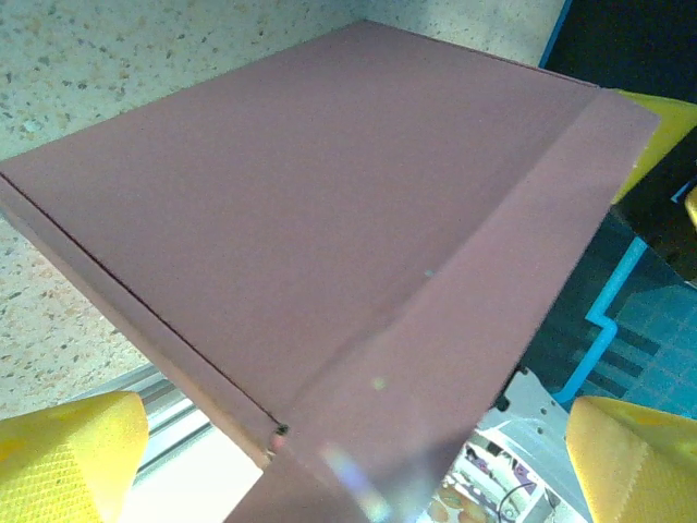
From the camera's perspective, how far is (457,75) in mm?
184

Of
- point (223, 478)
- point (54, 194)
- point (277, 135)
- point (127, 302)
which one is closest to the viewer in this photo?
point (127, 302)

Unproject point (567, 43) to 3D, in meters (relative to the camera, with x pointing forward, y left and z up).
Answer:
(0.563, -0.295, 0.292)

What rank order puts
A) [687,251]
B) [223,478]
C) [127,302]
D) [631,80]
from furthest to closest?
[631,80] → [223,478] → [687,251] → [127,302]

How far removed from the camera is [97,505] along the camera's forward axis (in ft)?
0.255

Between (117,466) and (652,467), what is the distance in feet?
0.316

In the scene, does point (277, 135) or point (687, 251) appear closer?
point (277, 135)

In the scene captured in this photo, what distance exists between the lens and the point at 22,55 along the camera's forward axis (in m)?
0.125

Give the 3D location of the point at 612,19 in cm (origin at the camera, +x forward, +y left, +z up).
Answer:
(53.0, -33.4, 30.5)

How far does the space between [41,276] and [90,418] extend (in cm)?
11.2

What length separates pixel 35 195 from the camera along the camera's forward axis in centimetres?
12.3

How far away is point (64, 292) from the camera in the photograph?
17.1cm

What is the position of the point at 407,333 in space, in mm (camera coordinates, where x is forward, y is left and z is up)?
(95, -13, -16)

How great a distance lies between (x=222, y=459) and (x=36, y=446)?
31.7cm

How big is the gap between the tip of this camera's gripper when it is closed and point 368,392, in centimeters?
1.1

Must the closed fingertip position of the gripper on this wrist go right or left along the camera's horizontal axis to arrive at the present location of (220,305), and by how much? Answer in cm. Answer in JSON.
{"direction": "left", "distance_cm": 3.1}

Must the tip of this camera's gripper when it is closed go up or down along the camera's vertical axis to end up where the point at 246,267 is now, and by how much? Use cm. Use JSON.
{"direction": "up", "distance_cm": 3.3}

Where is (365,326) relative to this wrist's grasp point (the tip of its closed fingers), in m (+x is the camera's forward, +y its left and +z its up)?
(0.003, -0.003, 0.020)

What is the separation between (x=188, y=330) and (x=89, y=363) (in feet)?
0.456

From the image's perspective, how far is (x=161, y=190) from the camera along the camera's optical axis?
0.126 m

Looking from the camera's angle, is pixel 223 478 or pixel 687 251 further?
pixel 223 478

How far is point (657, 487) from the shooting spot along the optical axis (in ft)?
0.218

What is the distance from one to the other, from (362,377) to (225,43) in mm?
155

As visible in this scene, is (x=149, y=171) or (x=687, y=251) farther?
(x=687, y=251)

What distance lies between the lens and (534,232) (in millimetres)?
119

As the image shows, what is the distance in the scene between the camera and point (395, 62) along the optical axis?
193mm
